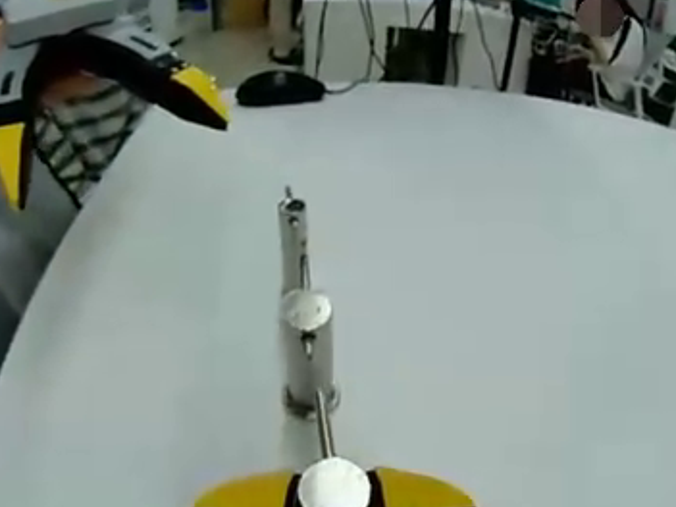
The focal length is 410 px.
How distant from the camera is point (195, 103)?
21.5 cm

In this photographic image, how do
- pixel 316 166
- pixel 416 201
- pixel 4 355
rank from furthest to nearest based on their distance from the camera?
pixel 316 166
pixel 416 201
pixel 4 355

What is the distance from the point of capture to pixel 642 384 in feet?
0.615

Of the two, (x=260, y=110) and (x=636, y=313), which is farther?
(x=260, y=110)

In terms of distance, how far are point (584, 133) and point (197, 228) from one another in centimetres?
51.4

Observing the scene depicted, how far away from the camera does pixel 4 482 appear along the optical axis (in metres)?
0.129

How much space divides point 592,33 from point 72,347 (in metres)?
2.324

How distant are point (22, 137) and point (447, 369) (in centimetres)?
24.9

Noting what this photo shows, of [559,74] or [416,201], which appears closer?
[416,201]

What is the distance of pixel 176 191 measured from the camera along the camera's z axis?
32.5 centimetres

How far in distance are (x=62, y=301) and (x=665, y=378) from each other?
0.398 m

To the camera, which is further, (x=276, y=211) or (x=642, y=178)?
(x=642, y=178)

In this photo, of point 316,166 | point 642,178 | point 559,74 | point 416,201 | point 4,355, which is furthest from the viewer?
point 559,74

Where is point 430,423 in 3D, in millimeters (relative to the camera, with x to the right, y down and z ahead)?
(44, 78, 176)

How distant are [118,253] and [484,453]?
264 mm

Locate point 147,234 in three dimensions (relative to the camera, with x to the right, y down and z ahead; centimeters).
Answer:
(-14.1, -1.7, 28.0)

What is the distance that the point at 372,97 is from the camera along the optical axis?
506mm

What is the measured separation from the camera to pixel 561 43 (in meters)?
1.790

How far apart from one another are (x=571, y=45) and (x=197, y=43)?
4.024 meters

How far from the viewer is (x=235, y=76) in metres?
3.019

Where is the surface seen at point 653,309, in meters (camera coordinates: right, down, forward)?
(0.235, 0.035, 0.235)

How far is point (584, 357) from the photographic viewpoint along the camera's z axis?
0.205 m

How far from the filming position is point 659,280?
26.0 cm
